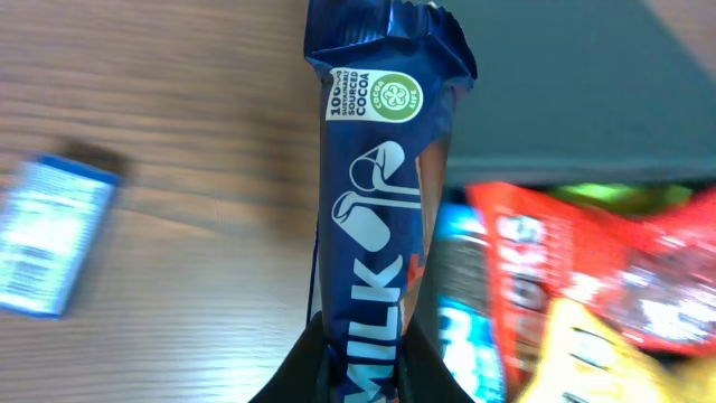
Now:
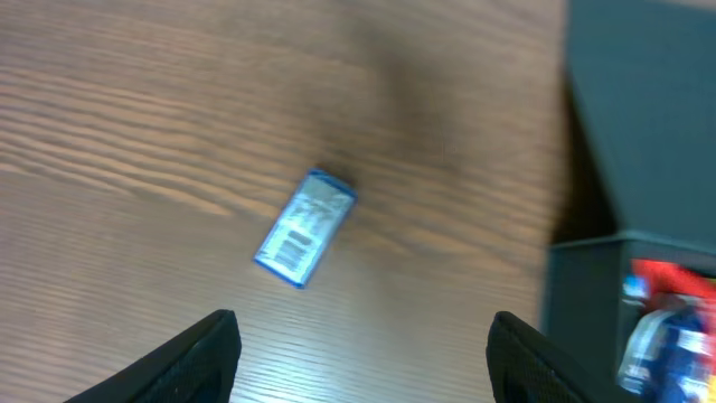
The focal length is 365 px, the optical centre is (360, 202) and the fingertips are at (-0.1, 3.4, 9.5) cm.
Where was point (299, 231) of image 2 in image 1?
[34, 243]
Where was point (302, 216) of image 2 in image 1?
[35, 223]
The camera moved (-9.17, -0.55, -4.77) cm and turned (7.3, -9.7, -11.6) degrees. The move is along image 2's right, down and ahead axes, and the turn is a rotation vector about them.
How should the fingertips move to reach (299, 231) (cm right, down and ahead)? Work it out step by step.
In image 1: (34, 243)
Lens distortion: small
With the camera's turn undone = (34, 243) rotated by (-7.3, 9.7, 11.6) degrees = (123, 229)
Disparity in x = 123 - 299 = -176 px
Pixels from centre = 123 - 360 = -237 px
Depth = (focal length * move right - pixels from centre * move ahead) / disparity = (365 * (-9.17) - (-237) * (-4.77)) / (-176) = (-3347.05 - 1130.49) / (-176) = -4477.54 / (-176) = 25.4 cm
Right of the camera = (x - centre x) * depth / focal length = (299 - 360) * 25.4 / 365 = -4.2 cm
Down from the camera = (y - centre y) * depth / focal length = (231 - 202) * 25.4 / 365 = 2.0 cm
From the fingertips = (right, down, depth) - fingertips = (-4.2, 2.0, 25.4) - (-0.1, 3.4, 9.5) = (-4.1, -1.4, 15.9) cm
Would closing now pinch that exact spot? no
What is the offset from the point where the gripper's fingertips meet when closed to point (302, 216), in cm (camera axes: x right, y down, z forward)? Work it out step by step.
In image 1: (35, 223)
Lens distortion: small
With the camera's turn undone = (35, 223) rotated by (-7.3, 9.7, 11.6) degrees = (128, 212)
Disparity in x = 128 - 302 = -174 px
Pixels from centre = 128 - 360 = -232 px
Depth = (focal length * move right - pixels from centre * move ahead) / disparity = (365 * (-9.17) - (-232) * (-4.77)) / (-174) = (-3347.05 - 1106.64) / (-174) = -4453.69 / (-174) = 25.6 cm
Right of the camera = (x - centre x) * depth / focal length = (302 - 360) * 25.6 / 365 = -4.1 cm
Down from the camera = (y - centre y) * depth / focal length = (216 - 202) * 25.6 / 365 = 1.0 cm
From the fingertips = (right, down, depth) - fingertips = (-4.1, 1.0, 25.6) - (-0.1, 3.4, 9.5) = (-4.0, -2.4, 16.1) cm
Would closing now pinch that exact spot? no
